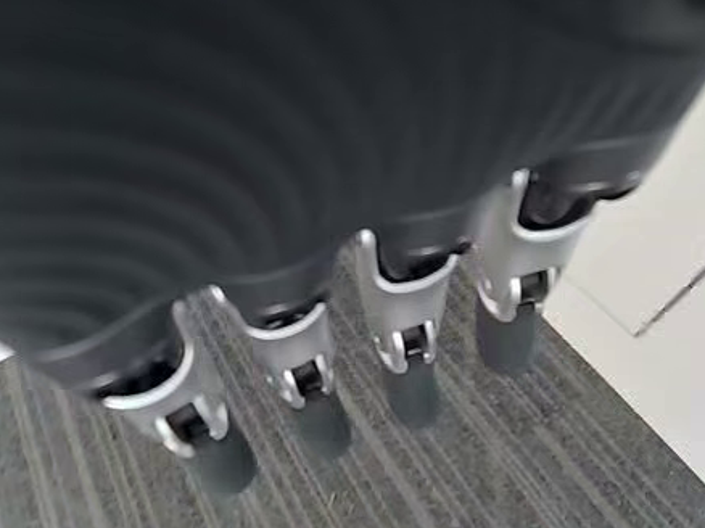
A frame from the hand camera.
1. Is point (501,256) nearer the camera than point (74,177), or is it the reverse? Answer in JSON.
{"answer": "point (74,177)"}
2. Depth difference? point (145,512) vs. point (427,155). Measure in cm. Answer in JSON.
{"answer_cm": 33}
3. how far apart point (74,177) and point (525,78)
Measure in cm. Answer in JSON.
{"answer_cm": 6}
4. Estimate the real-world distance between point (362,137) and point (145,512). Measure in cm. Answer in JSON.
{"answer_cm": 44}
